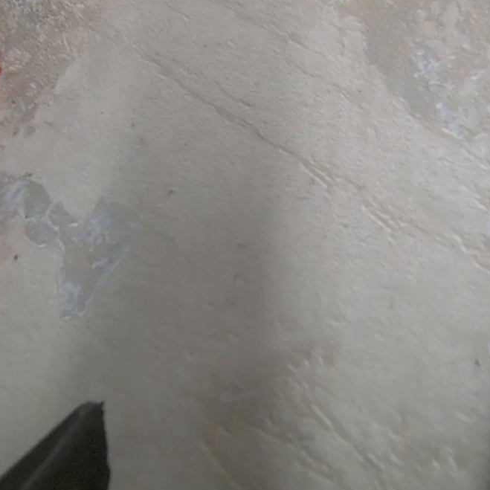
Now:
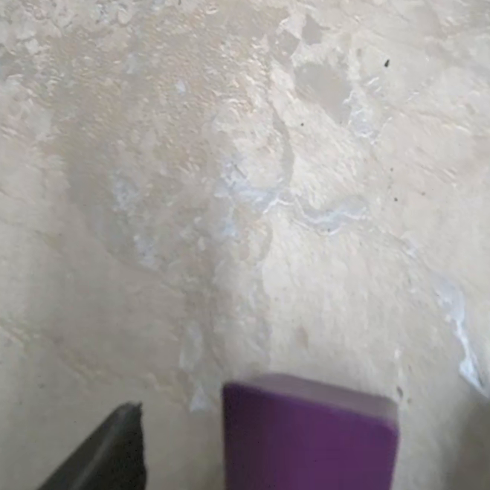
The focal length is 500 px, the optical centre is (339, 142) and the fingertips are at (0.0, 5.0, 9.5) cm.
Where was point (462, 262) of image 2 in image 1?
out of view
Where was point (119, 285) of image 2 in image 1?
[421, 148]
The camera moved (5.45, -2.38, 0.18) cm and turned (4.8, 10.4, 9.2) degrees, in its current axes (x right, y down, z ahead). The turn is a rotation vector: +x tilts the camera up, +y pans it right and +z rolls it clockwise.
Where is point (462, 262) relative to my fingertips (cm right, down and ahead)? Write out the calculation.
Match in image 1: out of view, so can't triangulate
Estimated depth ~ 12.0 cm
Right of the camera ~ 3.0 cm
Down from the camera ~ 2.7 cm
From the fingertips = (right, down, depth) - fingertips = (3.0, 2.7, 12.0) - (0.0, 5.0, 9.5) = (3.0, -2.3, 2.5) cm
Between the fingers? no
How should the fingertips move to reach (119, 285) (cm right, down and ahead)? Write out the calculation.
Match in image 1: (421, 148)
Lens distortion: small
With the camera's turn undone = (421, 148) rotated by (-4.8, -10.4, -9.2) degrees = (333, 184)
Shift in x = 333 - 119 = 214 px
Pixels from centre = 333 - 339 = -6 px
Depth = (focal length * move right - pixels from centre * move ahead) / shift = (500 * 5.45 - (-6) * 0.18) / 214 = (2725 - (-1.08)) / 214 = 2726.08 / 214 = 12.7 cm
Right of the camera ~ -5.6 cm
Down from the camera ~ 3.4 cm
From the fingertips = (right, down, depth) - fingertips = (-5.6, 3.4, 12.7) - (0.0, 5.0, 9.5) = (-5.6, -1.6, 3.2) cm
Between the fingers? no
